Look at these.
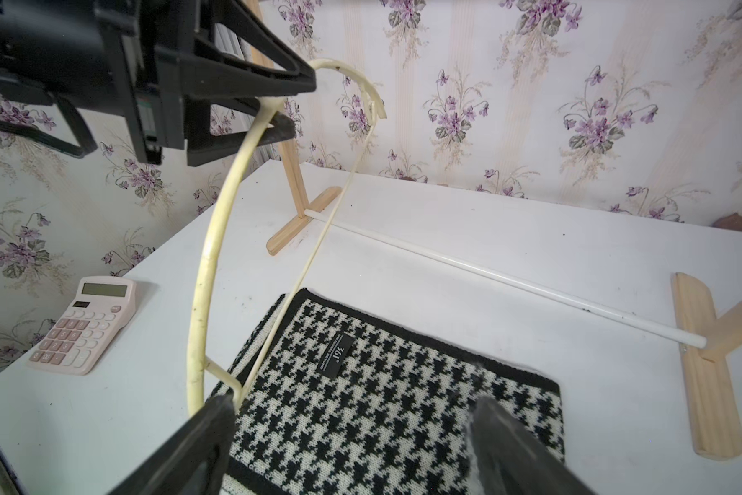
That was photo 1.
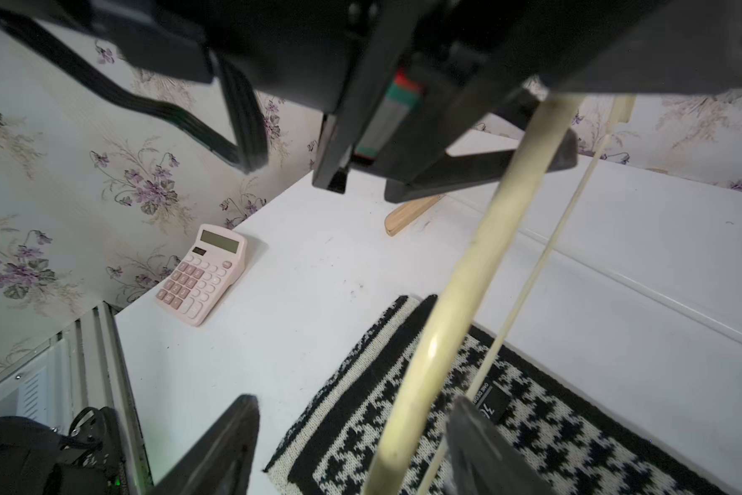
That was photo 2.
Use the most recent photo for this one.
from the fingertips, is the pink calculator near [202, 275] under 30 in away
Yep
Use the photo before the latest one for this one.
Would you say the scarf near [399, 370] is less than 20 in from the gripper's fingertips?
Yep
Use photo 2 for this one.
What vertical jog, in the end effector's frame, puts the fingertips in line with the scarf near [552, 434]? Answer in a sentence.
Go 5.6 in down.
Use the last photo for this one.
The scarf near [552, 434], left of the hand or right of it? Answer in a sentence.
The answer is right.
